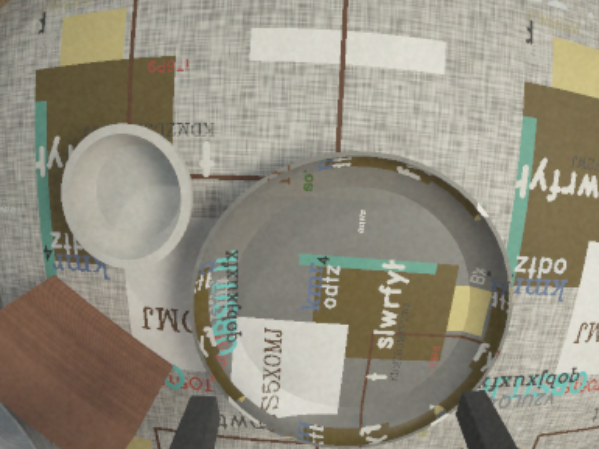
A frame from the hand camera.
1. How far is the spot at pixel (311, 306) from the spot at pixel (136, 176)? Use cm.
11
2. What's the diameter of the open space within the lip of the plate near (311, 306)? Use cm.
15
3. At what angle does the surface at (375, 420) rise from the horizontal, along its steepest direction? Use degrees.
39
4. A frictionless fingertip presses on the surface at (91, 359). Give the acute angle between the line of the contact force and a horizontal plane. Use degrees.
0
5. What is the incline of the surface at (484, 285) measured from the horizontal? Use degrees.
38
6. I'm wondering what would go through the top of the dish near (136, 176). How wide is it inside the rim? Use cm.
6
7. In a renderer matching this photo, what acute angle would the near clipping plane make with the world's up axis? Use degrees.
77
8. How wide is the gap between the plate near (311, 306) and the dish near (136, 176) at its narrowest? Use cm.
1
